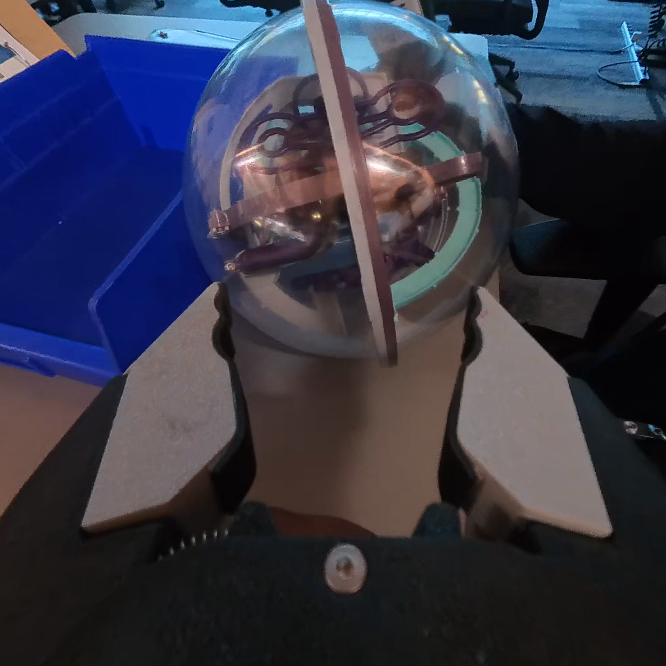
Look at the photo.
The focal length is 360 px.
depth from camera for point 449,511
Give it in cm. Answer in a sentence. The distance between the lens and point 449,511 is 6.0 centimetres.
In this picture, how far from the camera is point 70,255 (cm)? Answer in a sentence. Relative to the camera, point 70,255 sits at a depth of 32.7 centimetres.
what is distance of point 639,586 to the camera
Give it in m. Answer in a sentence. From the lens, point 639,586 is about 0.052 metres away.
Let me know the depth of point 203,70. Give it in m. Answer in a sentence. The distance between the lens and point 203,70 is 0.335 metres.
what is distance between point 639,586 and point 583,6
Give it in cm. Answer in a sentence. The estimated distance from point 583,6 to point 639,586 is 416.0 centimetres.
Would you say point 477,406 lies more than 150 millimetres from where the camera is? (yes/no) no
